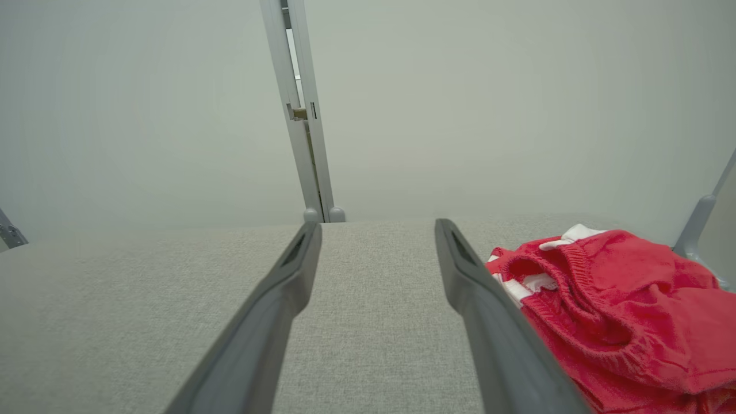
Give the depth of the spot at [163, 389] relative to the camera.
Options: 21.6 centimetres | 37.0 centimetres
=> 21.6 centimetres
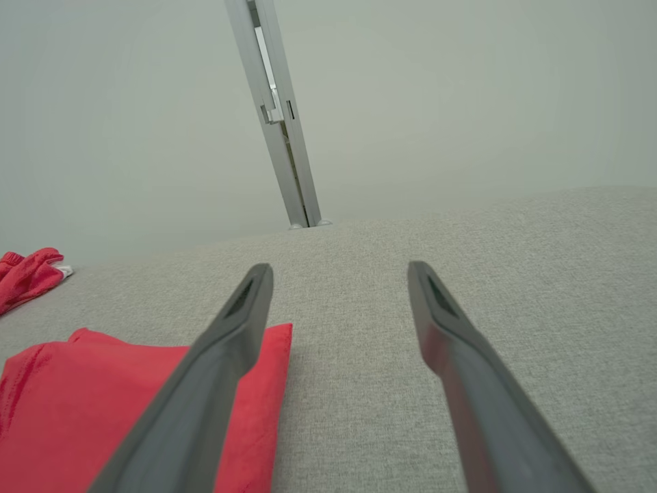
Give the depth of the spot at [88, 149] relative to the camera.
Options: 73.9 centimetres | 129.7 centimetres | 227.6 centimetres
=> 73.9 centimetres
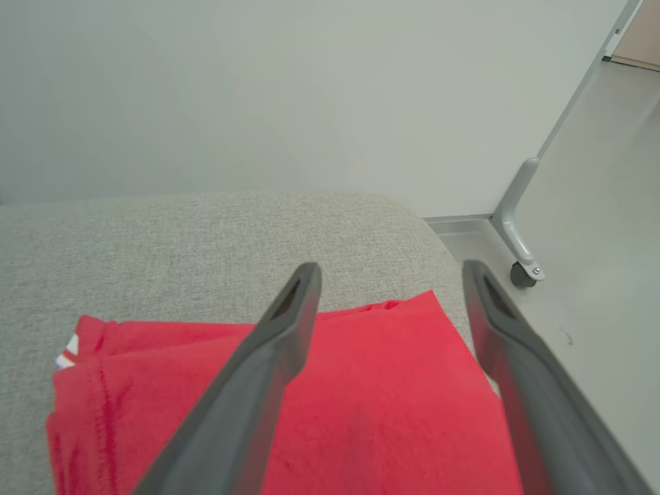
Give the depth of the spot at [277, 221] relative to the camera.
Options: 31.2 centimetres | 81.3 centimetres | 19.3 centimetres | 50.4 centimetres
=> 31.2 centimetres
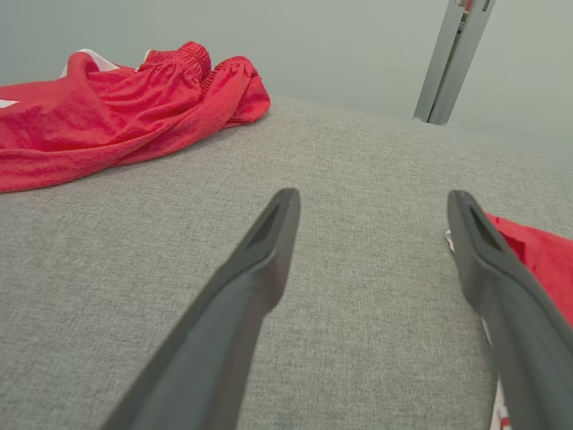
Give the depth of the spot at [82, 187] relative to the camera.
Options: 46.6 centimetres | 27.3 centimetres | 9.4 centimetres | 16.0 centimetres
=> 27.3 centimetres
